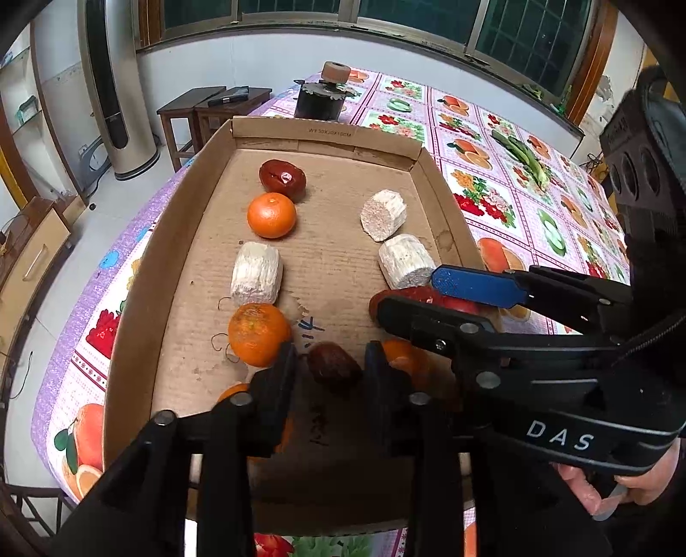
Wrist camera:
<question>For pixel (x=321, y=286) and pixel (x=148, y=126), whose distance to the camera is larger?</question>
<answer>pixel (x=148, y=126)</answer>
<question>Depth of pixel (x=244, y=61) from the viewer?</question>
<answer>40.9 inches</answer>
<question>which is deeper pixel (x=315, y=125) or pixel (x=293, y=351)</question>
<answer>pixel (x=315, y=125)</answer>
<question>Is pixel (x=187, y=357) less than 3 inches away from where the picture was taken? Write 1 for yes and 0 for no.</question>
<answer>0</answer>
<question>I want to know how far pixel (x=498, y=146) is from the camera.</question>
<answer>15.6 inches</answer>
